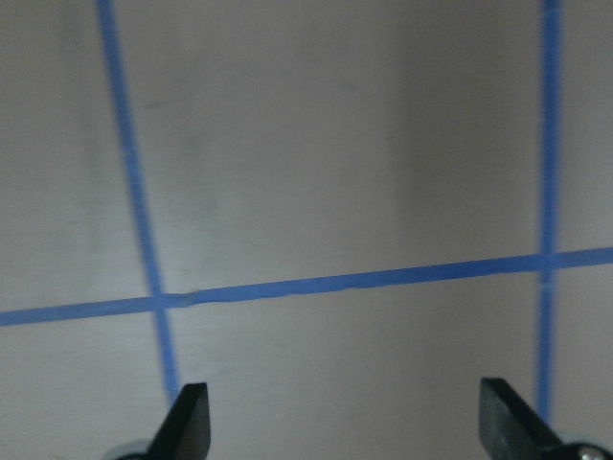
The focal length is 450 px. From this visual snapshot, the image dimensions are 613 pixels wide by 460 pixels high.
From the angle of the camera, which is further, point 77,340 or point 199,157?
point 77,340

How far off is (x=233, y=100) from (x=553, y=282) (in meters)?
0.216

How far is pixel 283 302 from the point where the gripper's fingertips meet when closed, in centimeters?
12.4

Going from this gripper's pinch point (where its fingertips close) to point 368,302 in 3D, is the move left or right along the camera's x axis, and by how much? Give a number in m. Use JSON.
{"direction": "right", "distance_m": 0.025}

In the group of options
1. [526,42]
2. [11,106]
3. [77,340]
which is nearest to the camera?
[526,42]

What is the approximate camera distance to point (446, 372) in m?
0.283

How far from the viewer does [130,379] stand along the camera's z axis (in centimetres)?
30.0

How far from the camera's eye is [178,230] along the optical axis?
275 mm

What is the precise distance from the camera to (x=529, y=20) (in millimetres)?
234

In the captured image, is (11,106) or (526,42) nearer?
(526,42)

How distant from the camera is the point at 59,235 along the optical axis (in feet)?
0.921

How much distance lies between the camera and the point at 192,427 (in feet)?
0.411

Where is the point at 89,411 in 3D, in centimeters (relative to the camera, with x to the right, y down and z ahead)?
(-15.2, 12.6, 30.8)

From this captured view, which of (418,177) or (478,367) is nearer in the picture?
(418,177)

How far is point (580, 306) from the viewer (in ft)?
0.876

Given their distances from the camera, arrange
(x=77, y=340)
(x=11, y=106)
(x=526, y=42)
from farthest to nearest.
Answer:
1. (x=77, y=340)
2. (x=11, y=106)
3. (x=526, y=42)

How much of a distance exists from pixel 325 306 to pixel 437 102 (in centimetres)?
13.7

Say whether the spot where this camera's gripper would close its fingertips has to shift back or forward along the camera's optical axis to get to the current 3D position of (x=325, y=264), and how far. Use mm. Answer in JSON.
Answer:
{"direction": "forward", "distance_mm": 112}

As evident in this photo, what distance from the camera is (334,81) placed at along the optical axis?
249 mm

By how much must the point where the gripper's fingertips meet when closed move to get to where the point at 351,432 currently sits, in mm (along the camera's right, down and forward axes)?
(17, 78, 137)

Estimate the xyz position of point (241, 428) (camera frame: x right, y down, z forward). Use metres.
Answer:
(-0.045, 0.135, 0.302)

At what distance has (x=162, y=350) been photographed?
29.3cm

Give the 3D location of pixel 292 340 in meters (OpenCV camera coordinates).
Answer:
(-0.010, 0.071, 0.285)

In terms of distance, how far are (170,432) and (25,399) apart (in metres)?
0.263

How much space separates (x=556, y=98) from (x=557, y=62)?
0.060 feet

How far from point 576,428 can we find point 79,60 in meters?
0.380
